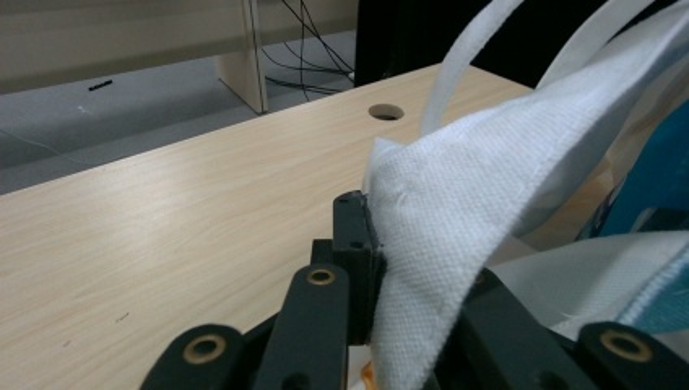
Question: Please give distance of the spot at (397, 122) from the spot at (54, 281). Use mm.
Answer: 398 mm.

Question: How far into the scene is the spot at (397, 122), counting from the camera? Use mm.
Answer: 480 mm.

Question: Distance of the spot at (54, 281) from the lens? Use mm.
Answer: 259 mm.

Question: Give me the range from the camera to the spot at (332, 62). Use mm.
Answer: 2008 mm.

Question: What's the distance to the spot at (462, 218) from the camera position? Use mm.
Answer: 70 mm.

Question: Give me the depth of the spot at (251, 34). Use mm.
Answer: 1530 mm.

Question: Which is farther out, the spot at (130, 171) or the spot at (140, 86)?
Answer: The spot at (140, 86).

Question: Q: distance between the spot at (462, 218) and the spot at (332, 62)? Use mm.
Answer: 2082 mm.

